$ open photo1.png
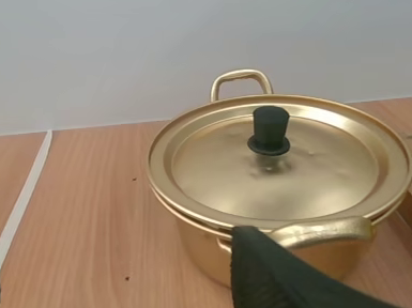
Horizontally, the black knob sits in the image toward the right.
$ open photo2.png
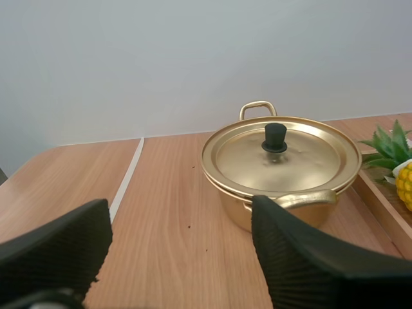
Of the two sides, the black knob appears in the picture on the right.
